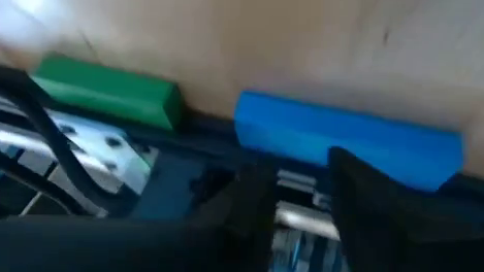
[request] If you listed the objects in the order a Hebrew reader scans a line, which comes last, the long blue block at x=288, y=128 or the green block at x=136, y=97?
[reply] the green block
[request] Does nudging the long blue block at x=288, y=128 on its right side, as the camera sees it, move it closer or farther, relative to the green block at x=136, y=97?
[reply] closer
